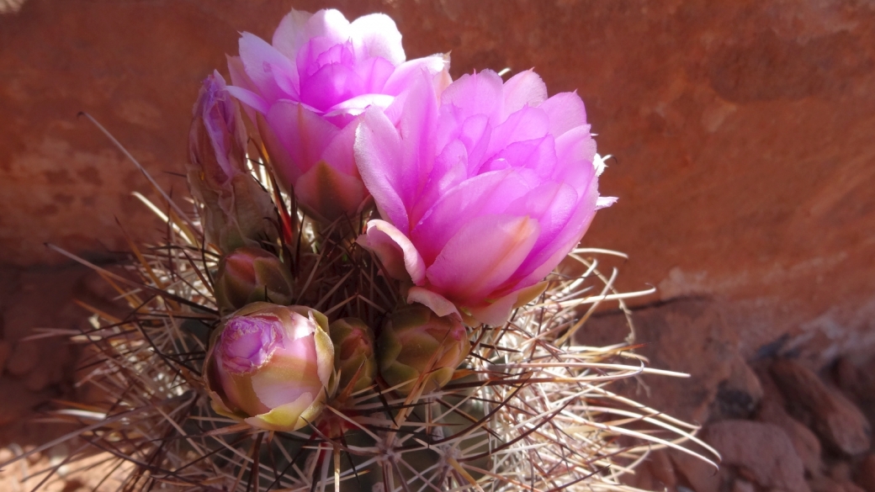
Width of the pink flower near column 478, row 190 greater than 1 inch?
Yes
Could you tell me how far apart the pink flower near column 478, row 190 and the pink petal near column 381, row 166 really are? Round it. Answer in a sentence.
Measured in 3D, the distance from the pink flower near column 478, row 190 to the pink petal near column 381, row 166 is 1 inch.
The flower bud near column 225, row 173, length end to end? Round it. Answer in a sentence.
Based on the photo, the length of the flower bud near column 225, row 173 is estimated at 2 inches.
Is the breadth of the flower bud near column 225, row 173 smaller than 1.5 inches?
Yes
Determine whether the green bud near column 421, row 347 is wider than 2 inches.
No
